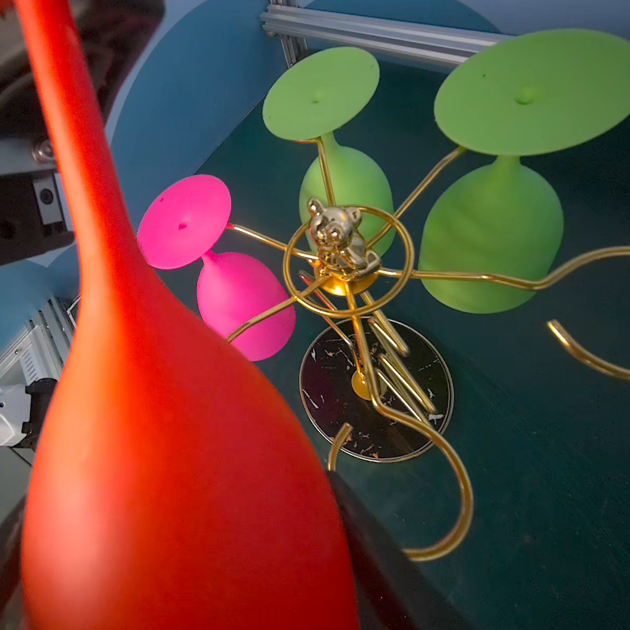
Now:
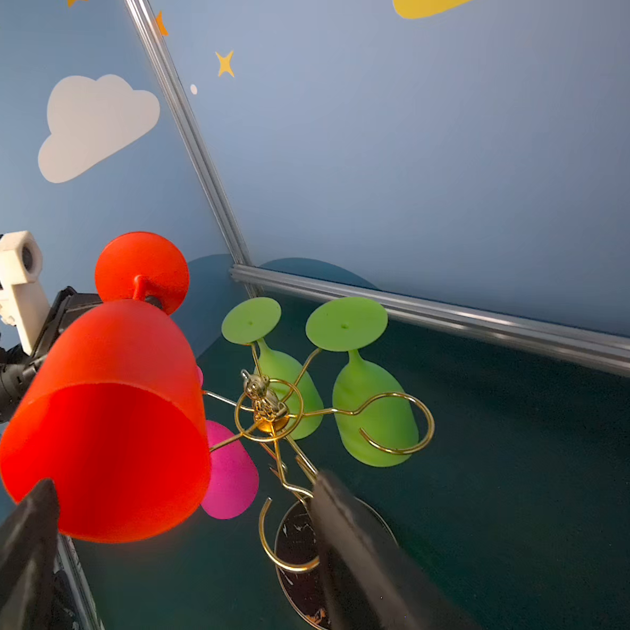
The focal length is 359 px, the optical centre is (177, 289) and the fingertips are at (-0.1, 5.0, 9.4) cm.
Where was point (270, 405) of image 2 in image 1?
[354, 258]
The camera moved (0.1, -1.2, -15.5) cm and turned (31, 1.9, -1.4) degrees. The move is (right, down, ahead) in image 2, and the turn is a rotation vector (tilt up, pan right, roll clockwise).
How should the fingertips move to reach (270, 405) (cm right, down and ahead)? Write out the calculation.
In image 1: (354, 258)
Lens distortion: small
Without the rotation = (354, 258) rotated by (-31, -1.9, 1.4) degrees = (356, 468)
Shift in x = 356 − 270 = 86 px
Pixels from centre = 356 − 177 = 179 px
Depth = (focal length × move right − pixels from centre × move ahead) ÷ shift = (359 × 0.1 − 179 × (-15.5)) ÷ 86 = (35.9 − (-2774.5)) ÷ 86 = 2810.4 ÷ 86 = 32.7 cm
Right of the camera ≈ 8.5 cm
Down from the camera ≈ 9.9 cm
From the fingertips = (right, down, depth) − fingertips = (8.5, 9.9, 32.7) − (-0.1, 5.0, 9.4) = (8.6, 4.9, 23.3) cm
Would closing now pinch that exact spot? no
